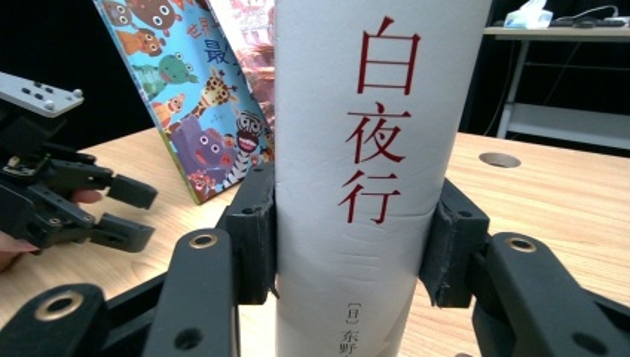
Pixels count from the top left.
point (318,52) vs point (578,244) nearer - point (318,52)
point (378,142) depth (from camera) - 6.6 centimetres
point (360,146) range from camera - 6.7 centimetres
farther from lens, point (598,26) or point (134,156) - point (598,26)
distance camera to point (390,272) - 8.2 centimetres
